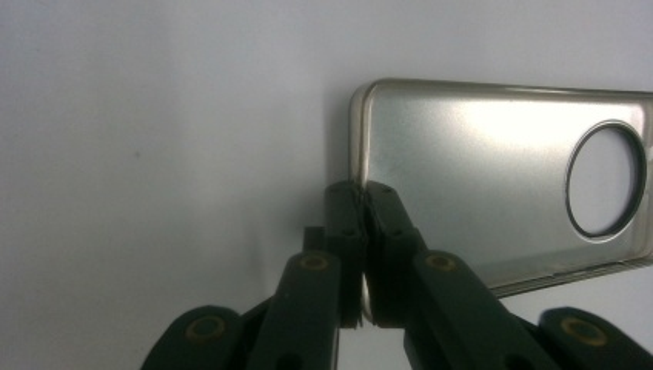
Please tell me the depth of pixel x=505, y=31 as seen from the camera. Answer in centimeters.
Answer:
13.3 cm or so.
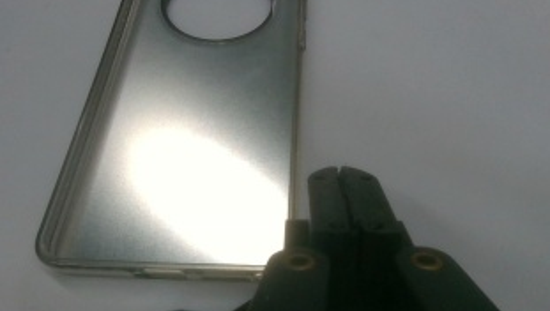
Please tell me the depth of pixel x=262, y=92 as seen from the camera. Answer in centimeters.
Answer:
16.1 cm or so.
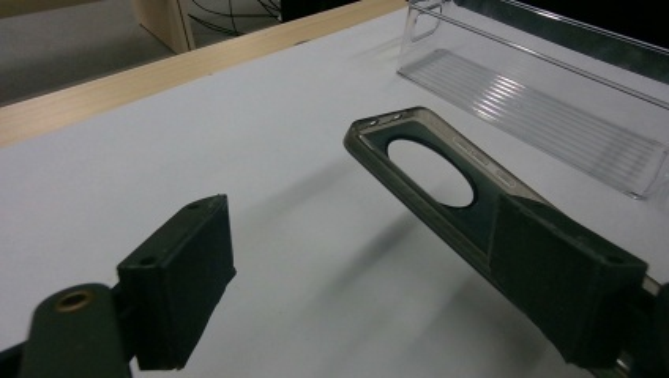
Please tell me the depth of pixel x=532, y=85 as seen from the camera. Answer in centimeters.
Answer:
32.5 cm or so.
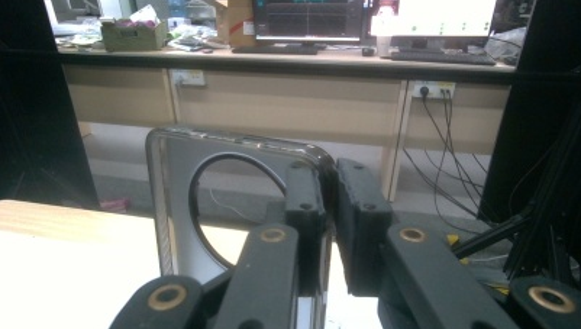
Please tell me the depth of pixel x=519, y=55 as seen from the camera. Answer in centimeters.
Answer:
101.2 cm or so.
